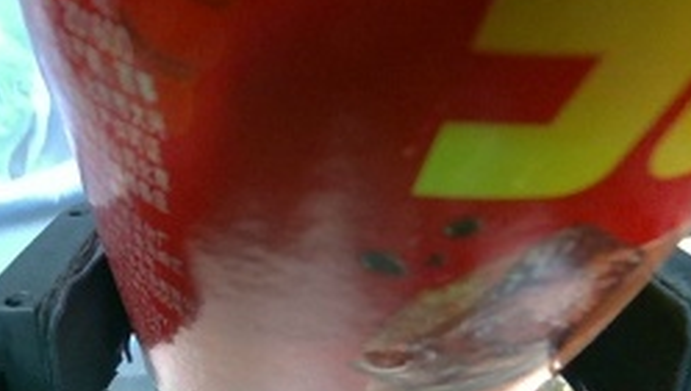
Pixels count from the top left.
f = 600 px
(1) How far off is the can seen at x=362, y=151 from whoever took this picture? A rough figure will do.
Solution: 0.04 m
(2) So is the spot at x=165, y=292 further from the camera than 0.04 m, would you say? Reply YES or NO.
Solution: YES
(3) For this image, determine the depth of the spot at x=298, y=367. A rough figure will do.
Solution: 0.06 m
